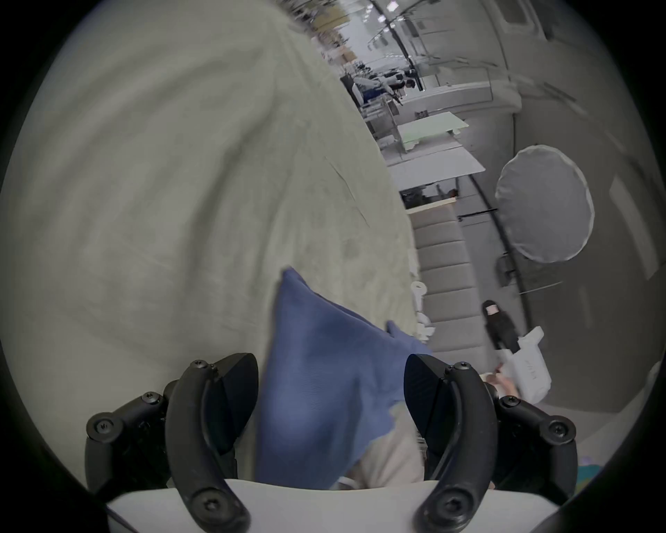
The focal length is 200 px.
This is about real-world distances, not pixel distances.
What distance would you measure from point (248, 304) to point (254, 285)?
0.012 meters

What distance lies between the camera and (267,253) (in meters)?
0.120

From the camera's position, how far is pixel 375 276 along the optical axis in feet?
1.051

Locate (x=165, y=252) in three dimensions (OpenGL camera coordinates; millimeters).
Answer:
(-70, 6, -63)

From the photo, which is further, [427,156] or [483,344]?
[427,156]

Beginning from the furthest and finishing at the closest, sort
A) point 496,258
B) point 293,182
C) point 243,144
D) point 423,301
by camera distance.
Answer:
point 496,258
point 423,301
point 293,182
point 243,144

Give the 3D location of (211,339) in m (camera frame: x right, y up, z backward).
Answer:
(-0.057, -0.034, -0.077)

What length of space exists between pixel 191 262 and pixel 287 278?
0.212 feet

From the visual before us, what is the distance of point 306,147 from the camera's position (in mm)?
191

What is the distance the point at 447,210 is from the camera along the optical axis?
1.200 meters

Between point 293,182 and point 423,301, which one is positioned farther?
point 423,301

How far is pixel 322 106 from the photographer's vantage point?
274 mm

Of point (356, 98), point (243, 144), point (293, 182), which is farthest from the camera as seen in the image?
point (356, 98)

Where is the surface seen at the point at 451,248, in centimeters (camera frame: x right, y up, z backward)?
(73.1, 11.7, -108.3)

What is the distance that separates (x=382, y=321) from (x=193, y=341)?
0.301 metres

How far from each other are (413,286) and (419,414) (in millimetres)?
813

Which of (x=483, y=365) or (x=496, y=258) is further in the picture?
(x=496, y=258)

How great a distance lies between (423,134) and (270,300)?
4352mm

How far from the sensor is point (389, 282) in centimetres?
40.5

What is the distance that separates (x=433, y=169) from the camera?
8.784ft

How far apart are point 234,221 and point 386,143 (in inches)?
182.90

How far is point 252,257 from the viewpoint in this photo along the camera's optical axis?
109mm

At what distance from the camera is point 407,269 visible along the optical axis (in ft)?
2.364
